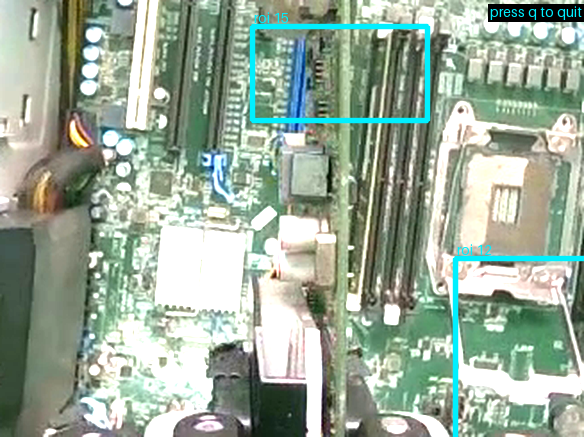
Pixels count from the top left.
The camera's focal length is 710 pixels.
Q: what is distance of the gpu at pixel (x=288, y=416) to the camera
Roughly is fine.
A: Roughly 12 cm.
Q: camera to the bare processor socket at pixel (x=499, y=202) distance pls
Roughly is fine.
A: About 38 cm from the camera.
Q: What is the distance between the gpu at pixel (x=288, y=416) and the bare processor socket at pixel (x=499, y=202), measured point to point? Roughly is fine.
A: Estimated: 29 cm.
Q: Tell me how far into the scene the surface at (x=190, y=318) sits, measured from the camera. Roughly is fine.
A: Close to 38 cm.
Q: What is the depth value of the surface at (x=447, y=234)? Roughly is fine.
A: It's about 38 cm away.
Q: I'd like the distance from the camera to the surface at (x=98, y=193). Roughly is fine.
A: Estimated at 37 cm.
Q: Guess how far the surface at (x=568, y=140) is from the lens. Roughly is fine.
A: 38 cm or so.
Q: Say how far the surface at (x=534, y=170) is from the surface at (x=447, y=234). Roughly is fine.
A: 6 cm or so.
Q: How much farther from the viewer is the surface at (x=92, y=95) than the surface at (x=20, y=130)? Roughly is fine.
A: Roughly 6 cm farther from the camera.
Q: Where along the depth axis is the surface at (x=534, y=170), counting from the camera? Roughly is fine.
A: That's 38 cm.
